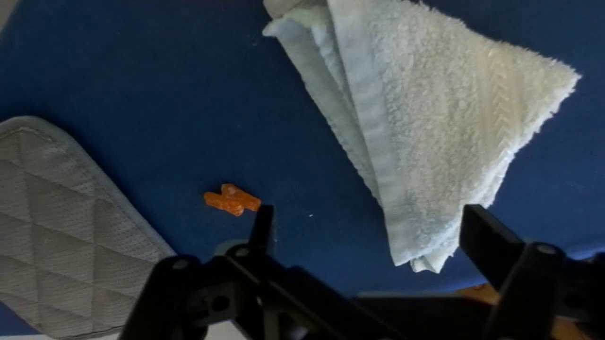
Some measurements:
**Question:** Tell me the distance from the viewpoint to the spot at pixel 456,151.
[a] 4.8 cm [b] 19.9 cm [c] 9.8 cm
**Answer:** b

**Question:** Which is closest to the camera between the spot at pixel 523,36 and the spot at pixel 243,265?
[a] the spot at pixel 523,36 [b] the spot at pixel 243,265
**Answer:** b

**Question:** Tell me if the spot at pixel 529,60 is nearer to the camera than 7.4 cm.
[a] Yes [b] No
**Answer:** b

**Question:** Which is further into the scene, the spot at pixel 368,114 or the spot at pixel 328,252?
[a] the spot at pixel 368,114 [b] the spot at pixel 328,252
**Answer:** b

